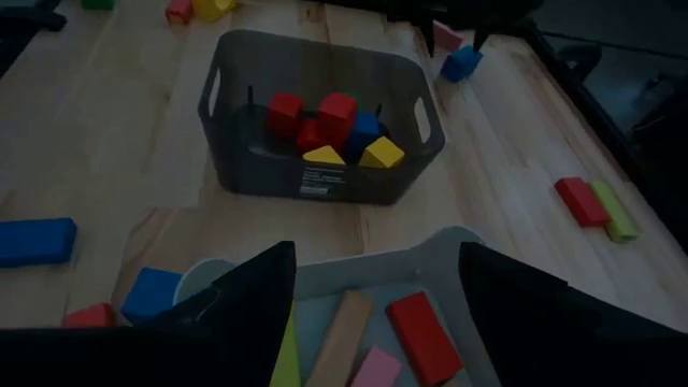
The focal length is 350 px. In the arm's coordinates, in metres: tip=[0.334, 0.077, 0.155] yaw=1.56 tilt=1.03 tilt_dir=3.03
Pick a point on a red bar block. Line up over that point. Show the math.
Red bar block: pixel (97, 316)
Going straight down, the gripper lands at: (324, 360)
Error right in the image ≈ -0.142 m
Error up in the image ≈ 0.017 m
Image right, in the arm's axes = (cos(yaw), sin(yaw)) = (cos(1.56), sin(1.56)) = (0.011, 1.000)
Image up, in the arm's axes = (-sin(yaw), cos(yaw)) = (-1.000, 0.011)
Move = error right × image right + error up × image up = -0.142 × (0.011, 1.000) + 0.017 × (-1.000, 0.011) = (-0.019, -0.142) m
Goal = tip + move = (0.334, 0.077) + (-0.019, -0.142) = (0.315, -0.065) m
Distance to move = √((-0.019)² + (-0.142)²) = 0.143 m
Lined up before moving (within 0.02 m)? 0.143 ≥ 0.02, so no
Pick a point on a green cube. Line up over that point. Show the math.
Green cube: pixel (621, 231)
Going straight down, the gripper lands at: (324, 360)
Error right in the image ≈ 0.316 m
Error up in the image ≈ 0.144 m
Image right, in the arm's axes = (cos(yaw), sin(yaw)) = (cos(1.56), sin(1.56)) = (0.011, 1.000)
Image up, in the arm's axes = (-sin(yaw), cos(yaw)) = (-1.000, 0.011)
Move = error right × image right + error up × image up = 0.316 × (0.011, 1.000) + 0.144 × (-1.000, 0.011) = (-0.141, 0.318) m
Goal = tip + move = (0.334, 0.077) + (-0.141, 0.318) = (0.193, 0.395) m
Distance to move = √((-0.141)² + 0.318²) = 0.348 m
Lined up before moving (within 0.02 m)? 0.348 ≥ 0.02, so no
